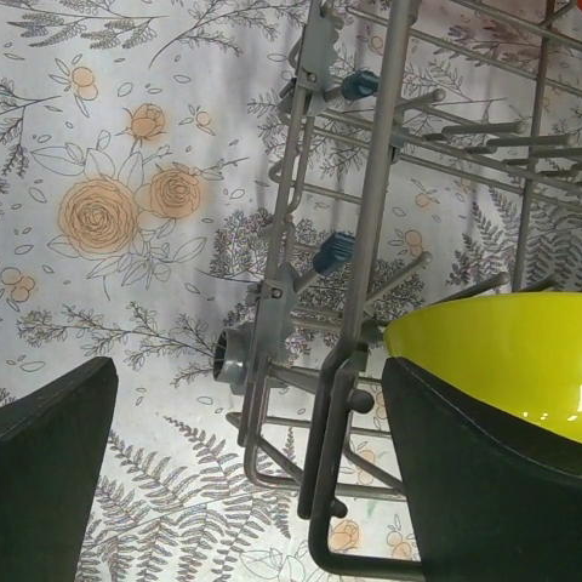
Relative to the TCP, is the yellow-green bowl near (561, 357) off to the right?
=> Yes.
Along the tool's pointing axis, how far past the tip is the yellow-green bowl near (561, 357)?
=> 0.5 in.
